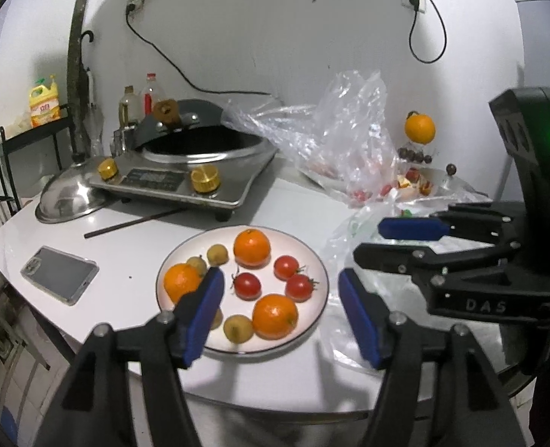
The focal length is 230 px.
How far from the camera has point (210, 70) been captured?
2.005 ft

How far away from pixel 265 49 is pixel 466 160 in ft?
2.689

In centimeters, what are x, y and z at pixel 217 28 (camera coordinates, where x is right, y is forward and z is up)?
(-18.9, 53.1, 62.2)

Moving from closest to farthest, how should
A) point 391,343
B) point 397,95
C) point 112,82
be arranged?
point 391,343
point 397,95
point 112,82

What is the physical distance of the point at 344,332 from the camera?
0.203m

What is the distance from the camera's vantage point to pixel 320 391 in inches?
6.08

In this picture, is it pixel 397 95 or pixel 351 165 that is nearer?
pixel 351 165

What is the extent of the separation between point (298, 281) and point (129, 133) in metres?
0.670

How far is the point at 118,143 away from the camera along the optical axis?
55.4cm

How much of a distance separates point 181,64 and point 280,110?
1.390 ft

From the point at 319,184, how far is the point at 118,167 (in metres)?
0.427

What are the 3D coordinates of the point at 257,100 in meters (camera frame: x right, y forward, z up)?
(-0.046, 0.530, 0.311)

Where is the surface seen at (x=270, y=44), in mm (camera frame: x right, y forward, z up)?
(-17, 555, 542)

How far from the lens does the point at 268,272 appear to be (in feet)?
0.885

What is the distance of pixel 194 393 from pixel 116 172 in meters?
0.378

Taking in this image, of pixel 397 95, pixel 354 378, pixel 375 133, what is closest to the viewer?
pixel 354 378

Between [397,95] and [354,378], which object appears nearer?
[354,378]

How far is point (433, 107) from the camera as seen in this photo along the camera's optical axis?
1.873 feet

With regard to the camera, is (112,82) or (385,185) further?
(112,82)

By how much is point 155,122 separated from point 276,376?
20.49 inches

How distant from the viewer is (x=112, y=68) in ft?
1.966

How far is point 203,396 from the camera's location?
144 millimetres

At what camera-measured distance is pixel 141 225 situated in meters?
0.342
